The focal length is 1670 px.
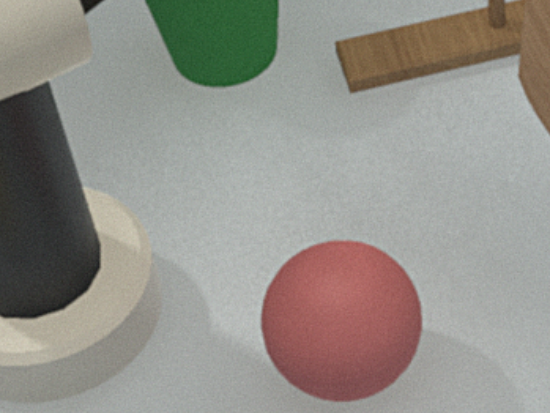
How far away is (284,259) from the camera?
29.81 inches

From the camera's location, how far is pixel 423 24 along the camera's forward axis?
0.830m

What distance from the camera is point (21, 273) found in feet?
2.247

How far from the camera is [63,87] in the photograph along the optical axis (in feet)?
2.781
